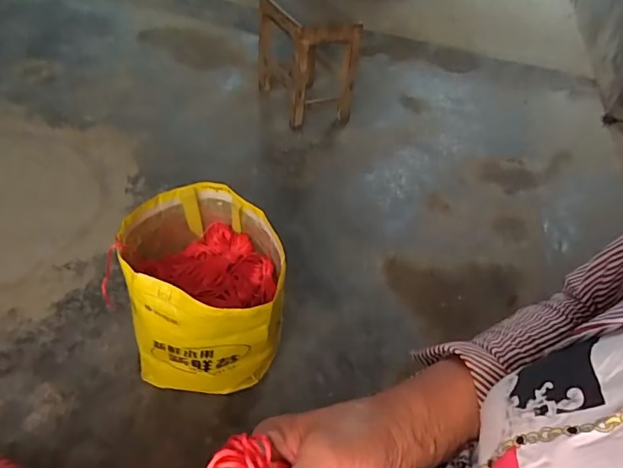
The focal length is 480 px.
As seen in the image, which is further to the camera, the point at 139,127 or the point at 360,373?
the point at 139,127

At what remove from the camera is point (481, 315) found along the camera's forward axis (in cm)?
93.8

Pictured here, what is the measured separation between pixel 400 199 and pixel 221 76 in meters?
0.716

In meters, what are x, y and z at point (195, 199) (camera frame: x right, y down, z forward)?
(-0.191, -0.057, 0.790)

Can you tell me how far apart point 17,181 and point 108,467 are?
0.718 meters

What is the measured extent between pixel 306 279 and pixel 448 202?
1.384ft

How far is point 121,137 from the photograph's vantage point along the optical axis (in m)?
1.330

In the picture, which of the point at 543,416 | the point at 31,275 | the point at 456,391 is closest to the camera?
the point at 543,416

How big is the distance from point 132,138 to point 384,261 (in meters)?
0.801

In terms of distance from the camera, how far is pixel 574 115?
1.459 m

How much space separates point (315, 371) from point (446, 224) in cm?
49.2

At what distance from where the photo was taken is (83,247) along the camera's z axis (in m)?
0.988

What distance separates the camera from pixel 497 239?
3.678 feet

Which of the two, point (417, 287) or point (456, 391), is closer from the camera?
point (456, 391)

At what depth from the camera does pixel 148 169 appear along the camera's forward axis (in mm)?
1192

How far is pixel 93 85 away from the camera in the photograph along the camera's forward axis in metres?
1.416

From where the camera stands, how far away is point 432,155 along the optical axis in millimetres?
1327

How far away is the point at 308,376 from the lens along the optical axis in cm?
83.9

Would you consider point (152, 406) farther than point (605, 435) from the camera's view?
Yes

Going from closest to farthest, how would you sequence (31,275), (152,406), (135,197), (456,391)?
(456,391) < (152,406) < (31,275) < (135,197)

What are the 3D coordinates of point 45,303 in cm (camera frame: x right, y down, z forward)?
(-48.8, 12.7, 88.8)

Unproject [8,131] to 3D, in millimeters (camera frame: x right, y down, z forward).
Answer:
(-815, -277, 1297)

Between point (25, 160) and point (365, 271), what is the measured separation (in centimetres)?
82.0
